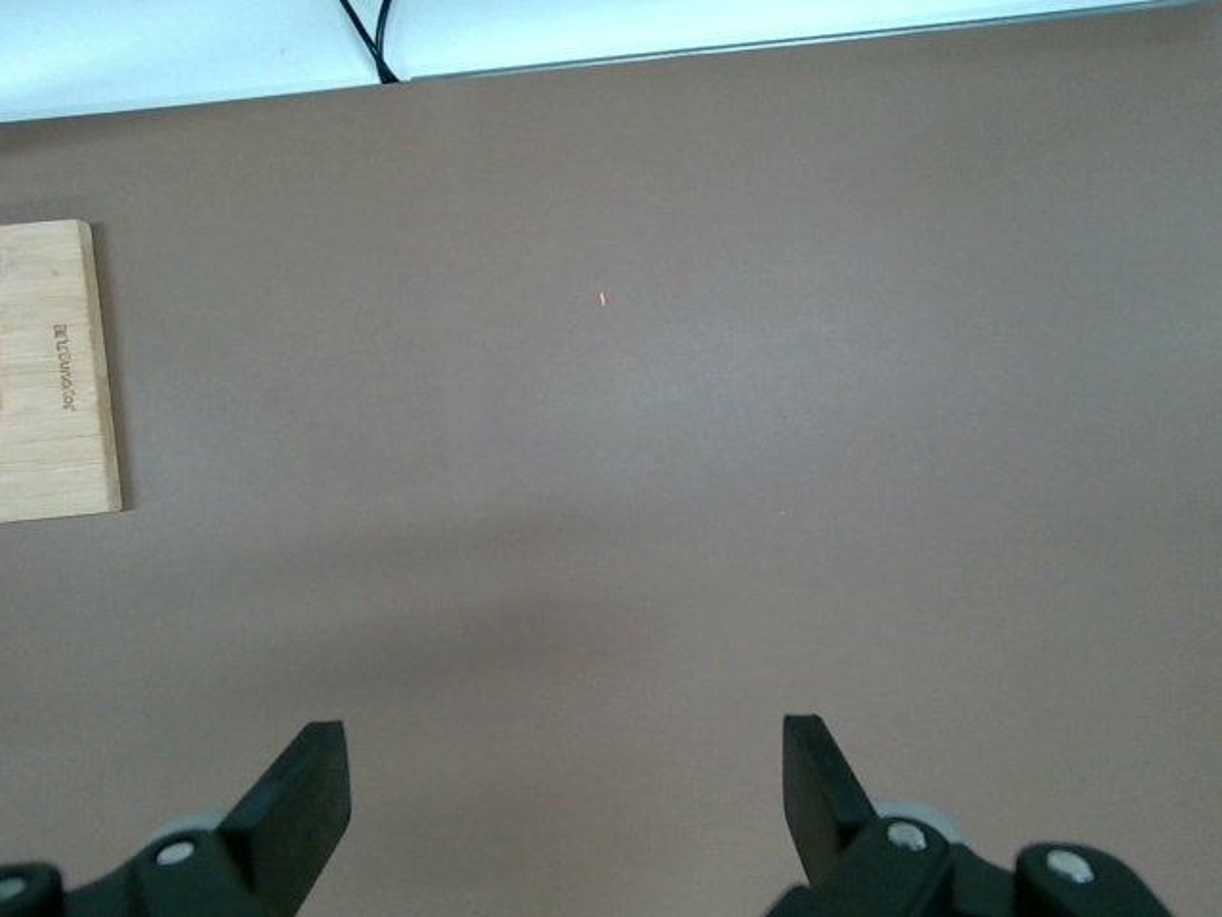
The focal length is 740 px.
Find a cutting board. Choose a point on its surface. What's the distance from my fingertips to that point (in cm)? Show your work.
Where the fingertips would meet: pixel (567, 730), depth ≈ 16.4 cm
Cutting board: pixel (58, 428), depth ≈ 59.1 cm
Ahead = object depth - fingertip depth = 59.1 - 16.4 = 42.7 cm
Right of the fingertips ≈ -44.0 cm
Down from the fingertips ≈ -8.6 cm
Straight-line distance = √(ahead² + right² + down²) = √(42.7² + (-44.0)² + (-8.6)²) = 61.9 cm
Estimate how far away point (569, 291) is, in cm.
60.9
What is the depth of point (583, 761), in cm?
61.8
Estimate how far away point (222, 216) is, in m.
0.606
